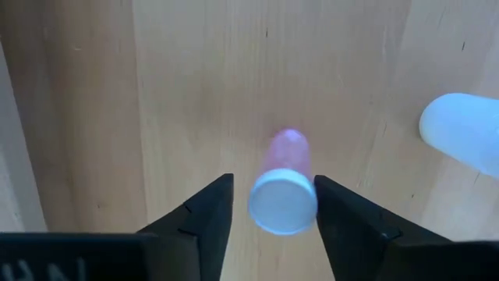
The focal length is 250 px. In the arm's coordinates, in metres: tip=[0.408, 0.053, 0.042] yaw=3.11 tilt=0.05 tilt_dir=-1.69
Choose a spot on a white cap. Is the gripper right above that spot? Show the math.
White cap: at (283, 197)
Where the gripper would land: (275, 186)
Error right in the picture ≈ 0.002 m
Error up in the picture ≈ 0.006 m, ignoring height (the point only appears below the landing spot because of the viewpoint)
Picture right, in the arm's axes = (cos(yaw), sin(yaw)) = (cos(3.11), sin(3.11)) = (-1.000, 0.032)
Picture up, in the arm's axes = (-sin(yaw), cos(yaw)) = (-0.032, -1.000)
Move = error right · picture right + error up · picture up = 0.002 · (-1.000, 0.032) + 0.006 · (-0.032, -1.000) = (-0.002, -0.006) m
New position = tip + move = (0.408, 0.053) + (-0.002, -0.006) = (0.406, 0.047) m
Distance to move = √((-0.002)² + (-0.006)²) = 0.006 m
Lined up (within 0.02 m)? 0.006 < 0.02, so yes
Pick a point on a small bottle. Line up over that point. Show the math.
Small bottle: at (460, 117)
Where the gripper would land: (275, 186)
Error right in the picture ≈ 0.091 m
Error up in the picture ≈ 0.026 m
Picture right, in the arm's axes = (cos(yaw), sin(yaw)) = (cos(3.11), sin(3.11)) = (-1.000, 0.032)
Picture up, in the arm's axes = (-sin(yaw), cos(yaw)) = (-0.032, -1.000)
Move = error right · picture right + error up · picture up = 0.091 · (-1.000, 0.032) + 0.026 · (-0.032, -1.000) = (-0.092, -0.023) m
New position = tip + move = (0.408, 0.053) + (-0.092, -0.023) = (0.316, 0.030) m
Distance to move = √((-0.092)² + (-0.023)²) = 0.095 m
Lined up before moving (within 0.02 m)? 0.095 ≥ 0.02, so no
